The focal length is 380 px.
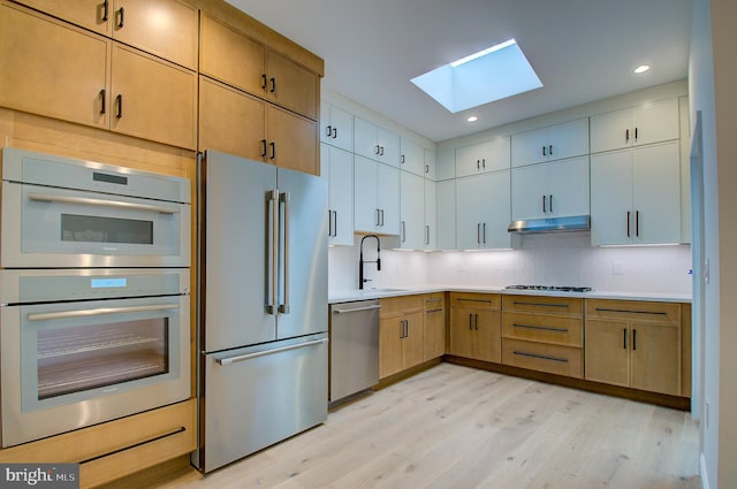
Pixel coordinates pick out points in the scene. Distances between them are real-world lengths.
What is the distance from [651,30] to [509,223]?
2.19 meters

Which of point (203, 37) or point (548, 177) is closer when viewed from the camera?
point (203, 37)

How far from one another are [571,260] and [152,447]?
4.15 m

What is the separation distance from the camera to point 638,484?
2053mm

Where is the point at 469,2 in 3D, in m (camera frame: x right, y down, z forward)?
(0.63, -1.51, 2.36)

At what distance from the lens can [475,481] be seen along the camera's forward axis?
6.86 ft

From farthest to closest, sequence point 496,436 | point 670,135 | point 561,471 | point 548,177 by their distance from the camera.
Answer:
point 548,177
point 670,135
point 496,436
point 561,471

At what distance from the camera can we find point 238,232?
2316 millimetres

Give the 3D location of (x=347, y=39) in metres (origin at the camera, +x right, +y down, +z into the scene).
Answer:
(-0.16, -1.50, 2.76)

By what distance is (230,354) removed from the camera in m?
2.25

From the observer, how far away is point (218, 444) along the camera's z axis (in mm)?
2172

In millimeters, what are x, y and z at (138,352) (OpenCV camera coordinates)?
(-1234, 581, 2033)

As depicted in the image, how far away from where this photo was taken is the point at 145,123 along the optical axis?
2.01 metres

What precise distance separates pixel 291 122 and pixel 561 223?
2.89 m

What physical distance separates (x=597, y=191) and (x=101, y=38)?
13.6 feet

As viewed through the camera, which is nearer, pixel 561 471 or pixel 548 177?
pixel 561 471

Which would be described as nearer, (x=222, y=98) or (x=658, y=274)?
(x=222, y=98)

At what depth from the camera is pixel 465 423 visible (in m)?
2.82

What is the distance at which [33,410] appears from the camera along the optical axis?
1.65 metres

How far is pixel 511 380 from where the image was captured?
3.88 metres

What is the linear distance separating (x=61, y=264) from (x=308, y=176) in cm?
150

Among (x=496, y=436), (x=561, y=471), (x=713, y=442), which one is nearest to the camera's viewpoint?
(x=713, y=442)

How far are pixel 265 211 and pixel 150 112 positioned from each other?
82 cm
